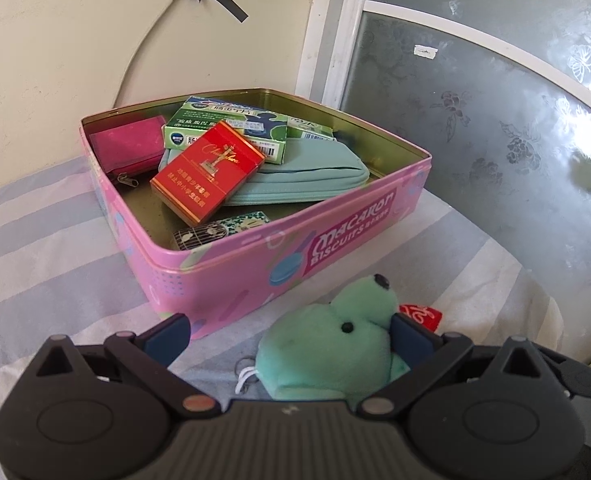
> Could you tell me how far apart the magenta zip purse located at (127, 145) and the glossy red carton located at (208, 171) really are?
It's about 0.130m.
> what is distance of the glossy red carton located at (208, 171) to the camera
The glossy red carton located at (208, 171) sits about 0.236m away.
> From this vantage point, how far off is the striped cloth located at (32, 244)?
Approximately 0.201m.
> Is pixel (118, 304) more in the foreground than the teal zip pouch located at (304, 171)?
yes
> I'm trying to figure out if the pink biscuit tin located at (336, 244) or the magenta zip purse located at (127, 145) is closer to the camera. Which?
The pink biscuit tin, I think.
